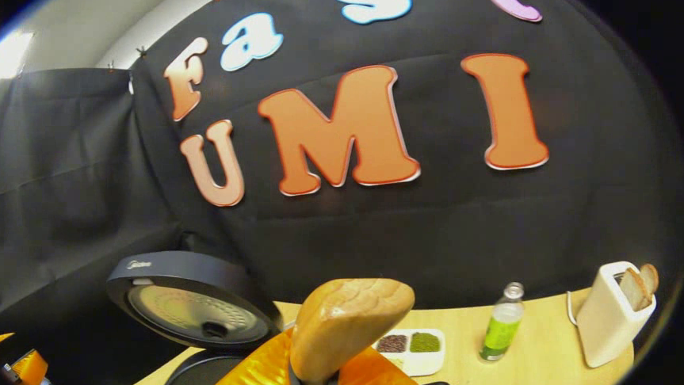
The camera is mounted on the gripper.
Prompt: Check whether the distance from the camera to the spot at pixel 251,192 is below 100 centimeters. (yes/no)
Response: Yes

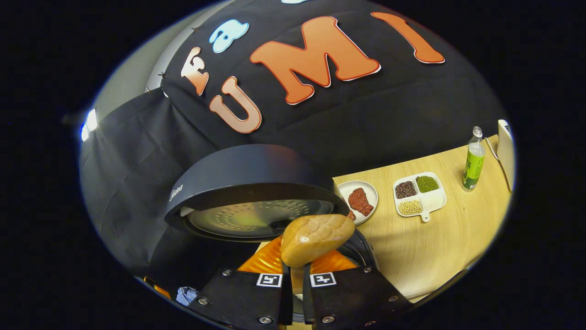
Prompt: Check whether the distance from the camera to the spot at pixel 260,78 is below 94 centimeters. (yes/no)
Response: Yes

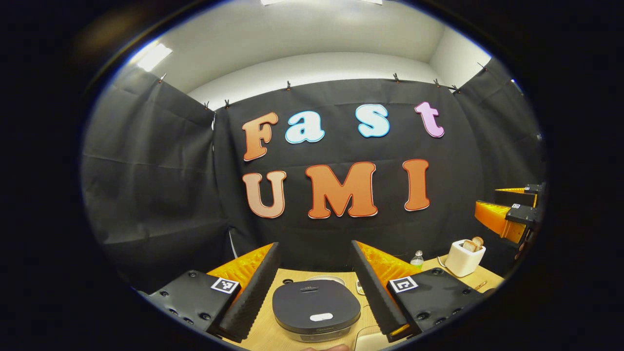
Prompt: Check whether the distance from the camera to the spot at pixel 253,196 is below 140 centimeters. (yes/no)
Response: Yes

